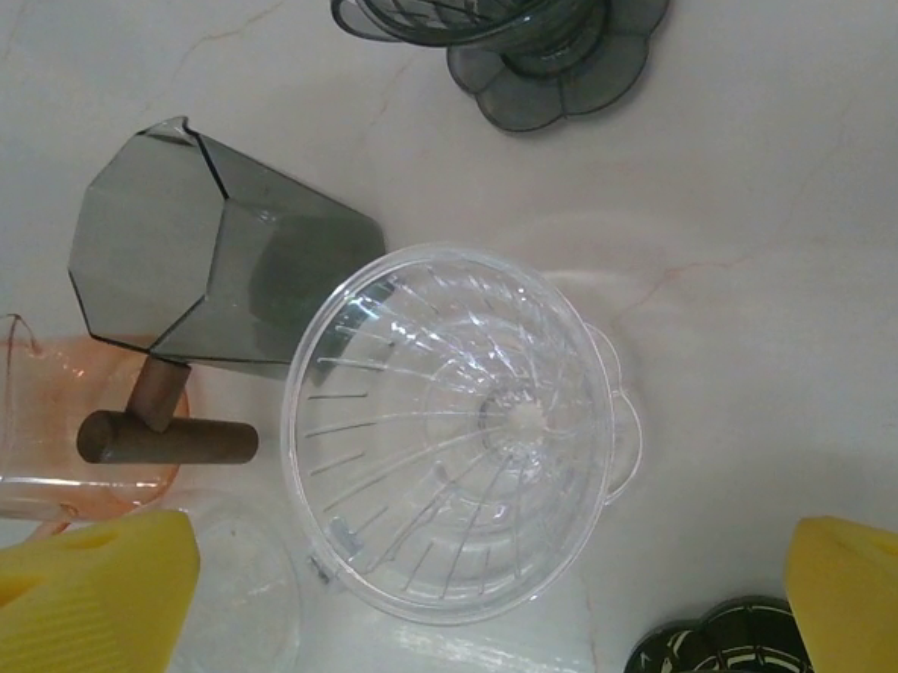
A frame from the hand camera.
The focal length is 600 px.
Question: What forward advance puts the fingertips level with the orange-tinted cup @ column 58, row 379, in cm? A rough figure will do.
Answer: 24 centimeters

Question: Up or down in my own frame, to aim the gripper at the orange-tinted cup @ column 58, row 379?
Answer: Down

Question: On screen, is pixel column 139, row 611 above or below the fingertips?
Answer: Below

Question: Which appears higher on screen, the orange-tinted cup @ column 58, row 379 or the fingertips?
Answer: The orange-tinted cup @ column 58, row 379

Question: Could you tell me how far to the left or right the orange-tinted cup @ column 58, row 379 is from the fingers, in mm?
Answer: Left: 266 millimeters

